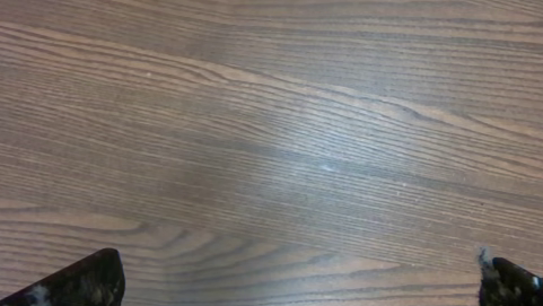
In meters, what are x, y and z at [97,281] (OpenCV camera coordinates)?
(-0.039, 0.029, 0.088)

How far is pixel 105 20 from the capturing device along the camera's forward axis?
36.5cm

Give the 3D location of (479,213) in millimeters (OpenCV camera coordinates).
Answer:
(214, 63, 359)

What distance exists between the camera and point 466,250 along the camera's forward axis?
14.10 inches

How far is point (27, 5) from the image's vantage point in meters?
0.365

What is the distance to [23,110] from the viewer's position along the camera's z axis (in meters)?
0.362

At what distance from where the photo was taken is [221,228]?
0.358 meters

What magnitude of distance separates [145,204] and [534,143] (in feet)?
1.317

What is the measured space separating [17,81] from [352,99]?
0.318 metres

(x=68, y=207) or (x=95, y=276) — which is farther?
(x=68, y=207)

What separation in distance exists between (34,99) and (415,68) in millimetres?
371

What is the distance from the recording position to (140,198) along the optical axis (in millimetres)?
359

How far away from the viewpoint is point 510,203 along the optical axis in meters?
0.360

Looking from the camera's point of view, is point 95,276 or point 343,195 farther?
point 343,195

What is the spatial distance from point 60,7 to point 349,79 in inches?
11.28

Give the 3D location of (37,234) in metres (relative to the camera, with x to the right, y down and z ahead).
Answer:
(-0.212, 0.074, 0.358)

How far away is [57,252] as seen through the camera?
0.358 metres

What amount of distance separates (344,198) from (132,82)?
233 millimetres

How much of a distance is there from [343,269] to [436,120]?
178mm

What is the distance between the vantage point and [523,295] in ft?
0.247
